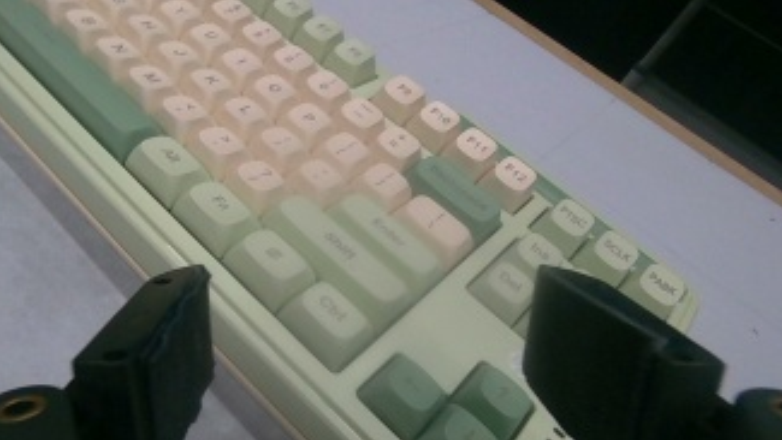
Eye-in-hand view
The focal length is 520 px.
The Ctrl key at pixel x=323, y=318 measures 2.1 cm across.
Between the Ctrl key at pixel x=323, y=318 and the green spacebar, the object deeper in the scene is the green spacebar.
